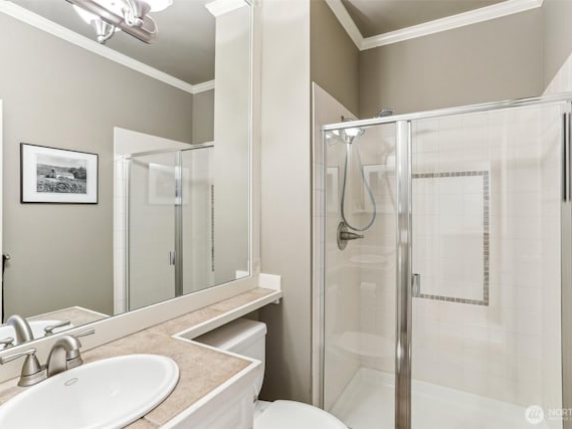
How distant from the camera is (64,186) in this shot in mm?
1031

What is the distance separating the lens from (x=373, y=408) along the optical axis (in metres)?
1.84

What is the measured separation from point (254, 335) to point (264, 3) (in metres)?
1.87

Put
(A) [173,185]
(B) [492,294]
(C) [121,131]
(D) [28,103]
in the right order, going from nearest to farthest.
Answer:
(D) [28,103] < (C) [121,131] < (A) [173,185] < (B) [492,294]

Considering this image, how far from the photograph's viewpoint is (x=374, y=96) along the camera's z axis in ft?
7.89

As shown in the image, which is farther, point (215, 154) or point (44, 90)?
point (215, 154)

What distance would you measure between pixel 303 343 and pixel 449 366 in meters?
0.88

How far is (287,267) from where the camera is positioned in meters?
1.75

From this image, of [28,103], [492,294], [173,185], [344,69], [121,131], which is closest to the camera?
[28,103]

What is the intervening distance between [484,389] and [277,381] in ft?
3.85

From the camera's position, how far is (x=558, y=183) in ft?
4.34

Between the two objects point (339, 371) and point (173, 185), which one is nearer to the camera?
point (173, 185)

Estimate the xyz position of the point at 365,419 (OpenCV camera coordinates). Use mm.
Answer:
(475, 1220, 1813)

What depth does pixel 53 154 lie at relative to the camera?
100 cm

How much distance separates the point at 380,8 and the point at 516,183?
142 cm

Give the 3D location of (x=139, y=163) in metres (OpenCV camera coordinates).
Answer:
(-0.58, -0.20, 1.24)

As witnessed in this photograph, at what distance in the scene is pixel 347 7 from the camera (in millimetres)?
2034

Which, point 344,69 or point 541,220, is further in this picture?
point 344,69

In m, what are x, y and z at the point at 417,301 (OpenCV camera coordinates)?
(0.74, 0.49, 1.71)

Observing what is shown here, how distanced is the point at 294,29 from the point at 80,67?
113cm

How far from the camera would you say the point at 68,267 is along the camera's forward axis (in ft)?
3.42

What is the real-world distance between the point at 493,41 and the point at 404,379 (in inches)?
87.9

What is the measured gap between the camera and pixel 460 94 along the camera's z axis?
2.13 metres
